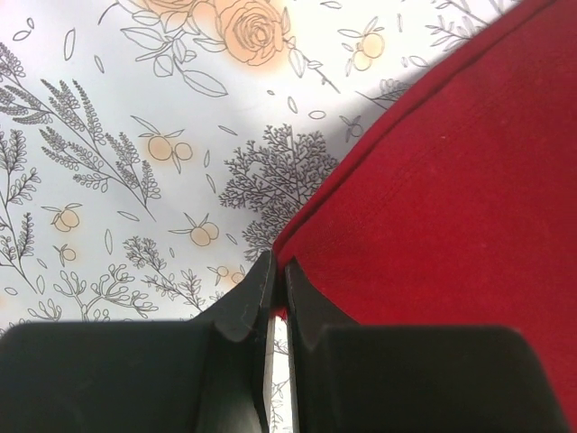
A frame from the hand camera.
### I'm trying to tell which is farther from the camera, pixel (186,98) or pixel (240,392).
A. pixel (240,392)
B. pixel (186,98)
B

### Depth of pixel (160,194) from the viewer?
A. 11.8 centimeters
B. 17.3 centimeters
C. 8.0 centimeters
B

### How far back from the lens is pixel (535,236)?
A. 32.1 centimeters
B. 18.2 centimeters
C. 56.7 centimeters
B

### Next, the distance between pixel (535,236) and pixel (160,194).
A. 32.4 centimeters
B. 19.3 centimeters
B

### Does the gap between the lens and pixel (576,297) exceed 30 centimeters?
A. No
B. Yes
A

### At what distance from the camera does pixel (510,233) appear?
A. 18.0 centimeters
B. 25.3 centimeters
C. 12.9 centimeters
A

